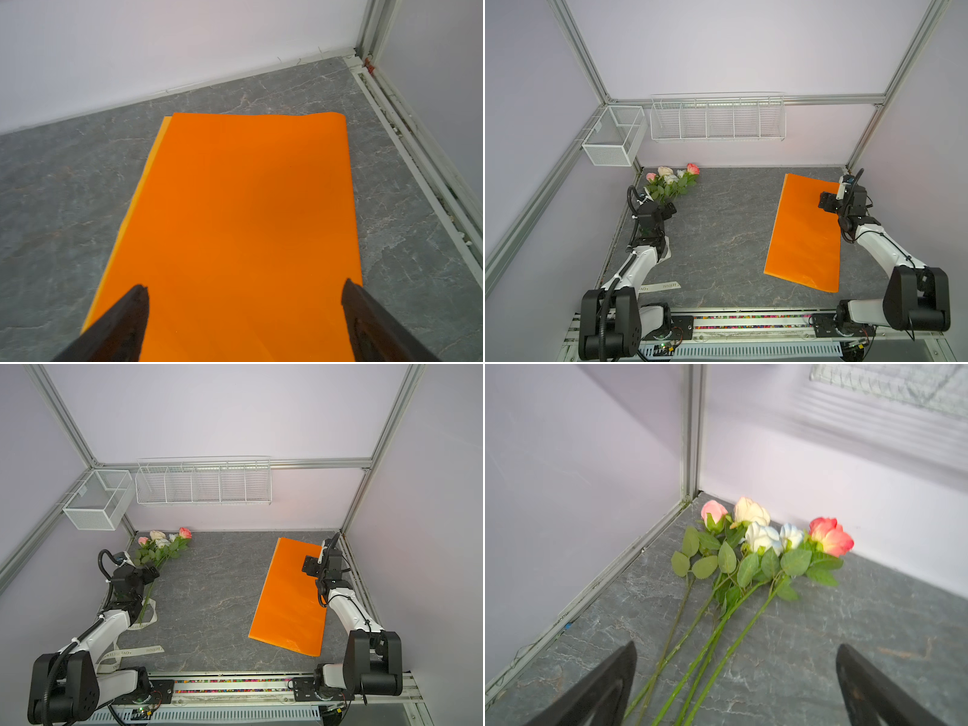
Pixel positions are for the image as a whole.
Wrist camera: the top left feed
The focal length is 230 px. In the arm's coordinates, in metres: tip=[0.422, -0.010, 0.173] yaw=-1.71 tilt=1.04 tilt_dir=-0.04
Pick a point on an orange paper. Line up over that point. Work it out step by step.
Orange paper: at (244, 200)
Going straight down, the gripper lands at: (268, 312)
Gap right in the image ≈ -0.023 m
Gap up in the image ≈ 0.111 m
Image right, in the arm's axes = (cos(yaw), sin(yaw)) = (cos(-1.71), sin(-1.71)) = (-0.139, -0.990)
Image up, in the arm's axes = (-sin(yaw), cos(yaw)) = (0.990, -0.139)
Move = gap right × image right + gap up × image up = -0.023 × (-0.139, -0.990) + 0.111 × (0.990, -0.139) = (0.113, 0.007) m
Goal = tip + move = (0.422, -0.010) + (0.113, 0.007) = (0.535, -0.003) m
Length of the move = √(0.113² + 0.007²) = 0.113 m
Lined up already (within 0.02 m)? 0.113 ≥ 0.02, so no
